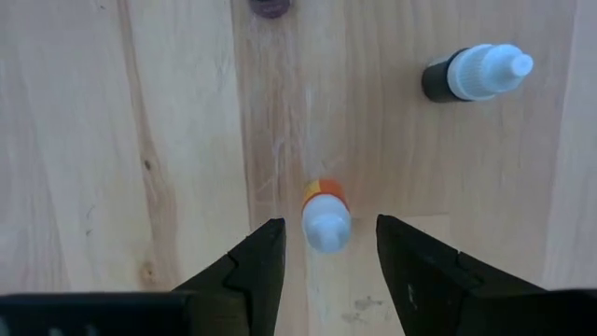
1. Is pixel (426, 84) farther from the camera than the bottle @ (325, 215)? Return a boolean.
true
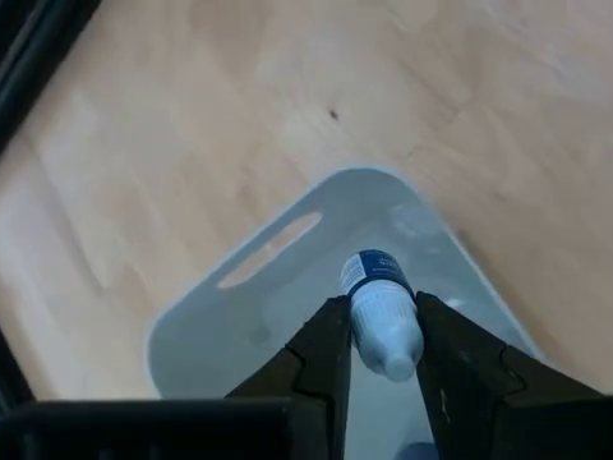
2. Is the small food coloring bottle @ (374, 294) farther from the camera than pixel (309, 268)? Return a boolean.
false
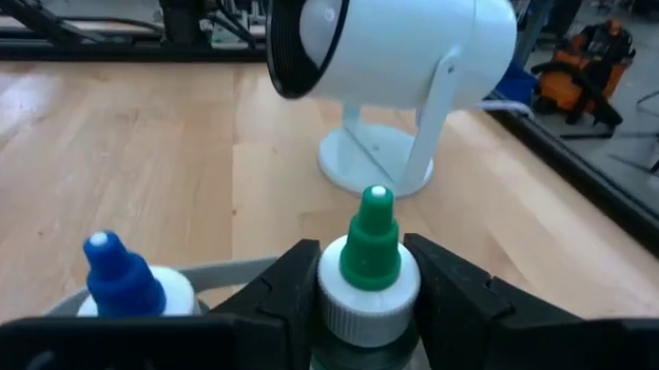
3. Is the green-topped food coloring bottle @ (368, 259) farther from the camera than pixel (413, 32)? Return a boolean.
false
